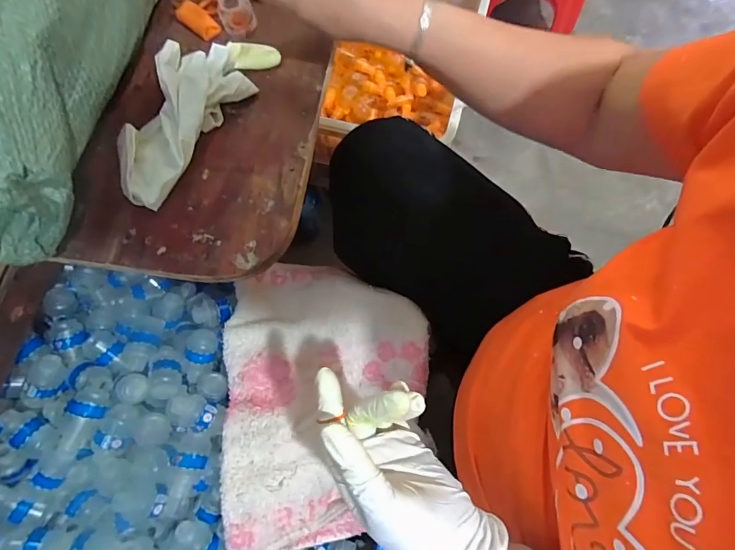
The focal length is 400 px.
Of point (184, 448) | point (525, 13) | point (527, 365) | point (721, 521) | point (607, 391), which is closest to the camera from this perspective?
point (721, 521)

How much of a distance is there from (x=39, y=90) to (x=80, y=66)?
2.03 inches

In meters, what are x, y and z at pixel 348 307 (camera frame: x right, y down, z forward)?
(-0.022, 0.037, 0.452)

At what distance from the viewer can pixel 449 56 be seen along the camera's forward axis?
32.8 cm

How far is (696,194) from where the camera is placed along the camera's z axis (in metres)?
0.202

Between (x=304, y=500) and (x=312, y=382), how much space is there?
10.9 cm

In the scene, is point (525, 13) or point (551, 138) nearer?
point (551, 138)

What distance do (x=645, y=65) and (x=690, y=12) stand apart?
140.1cm

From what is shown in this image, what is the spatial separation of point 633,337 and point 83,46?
389 millimetres

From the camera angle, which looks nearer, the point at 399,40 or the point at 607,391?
the point at 607,391

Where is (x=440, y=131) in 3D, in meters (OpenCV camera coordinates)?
(0.147, -0.291, 0.812)

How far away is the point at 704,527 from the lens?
18.0cm

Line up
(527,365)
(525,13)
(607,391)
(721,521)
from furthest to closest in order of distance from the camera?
(525,13), (527,365), (607,391), (721,521)

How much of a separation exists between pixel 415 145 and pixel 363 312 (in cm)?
19.3

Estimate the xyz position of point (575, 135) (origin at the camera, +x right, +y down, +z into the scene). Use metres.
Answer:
(0.187, -0.125, 0.361)

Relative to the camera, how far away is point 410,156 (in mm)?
434

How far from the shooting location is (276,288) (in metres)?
0.459

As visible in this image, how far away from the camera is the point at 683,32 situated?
122.7 centimetres

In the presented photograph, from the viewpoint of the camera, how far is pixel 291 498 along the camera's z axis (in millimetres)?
377

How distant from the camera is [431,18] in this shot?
0.310 m

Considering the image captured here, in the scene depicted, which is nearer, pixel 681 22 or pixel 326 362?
pixel 326 362

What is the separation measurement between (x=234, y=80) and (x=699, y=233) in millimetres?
347

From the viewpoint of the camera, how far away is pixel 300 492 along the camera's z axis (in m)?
0.379
